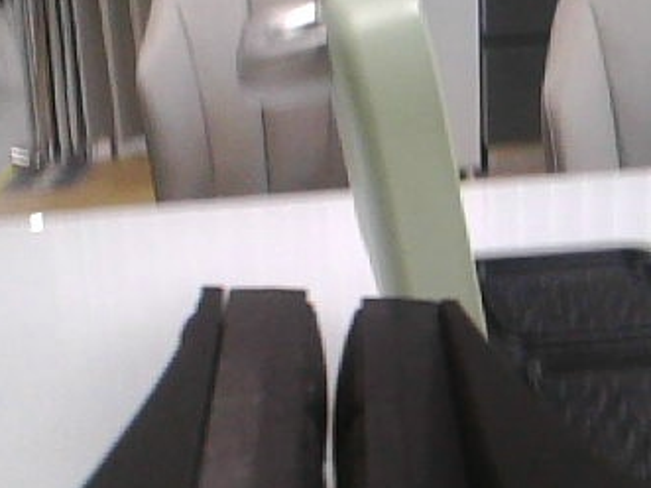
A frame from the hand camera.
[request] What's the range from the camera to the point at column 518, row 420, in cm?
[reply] Roughly 8.7 centimeters
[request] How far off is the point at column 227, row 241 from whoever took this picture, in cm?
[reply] Roughly 82.3 centimeters
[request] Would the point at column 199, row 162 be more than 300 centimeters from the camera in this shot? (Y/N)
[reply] N
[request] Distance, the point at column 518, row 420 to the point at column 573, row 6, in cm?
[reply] Roughly 136.9 centimeters
